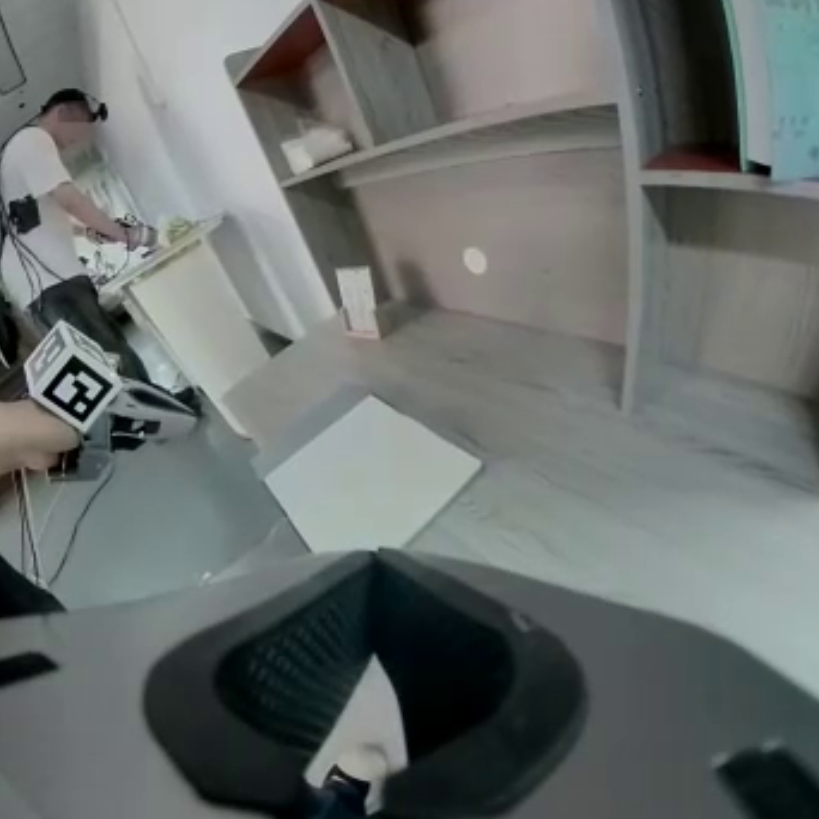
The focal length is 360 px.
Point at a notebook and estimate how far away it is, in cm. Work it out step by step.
Position in the image: (372, 468)
Endpoints: (304, 541), (420, 424)
Apparent size = √((420 − 304)² + (541 − 424)²) = 165 px
Real size ≈ 21.5 cm
Distance from the camera = focal length × real size ÷ apparent size = 360 × 21.5 ÷ 165 = 46.9 cm
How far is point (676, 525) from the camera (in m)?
0.269
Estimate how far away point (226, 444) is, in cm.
142.2
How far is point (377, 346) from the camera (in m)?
0.715
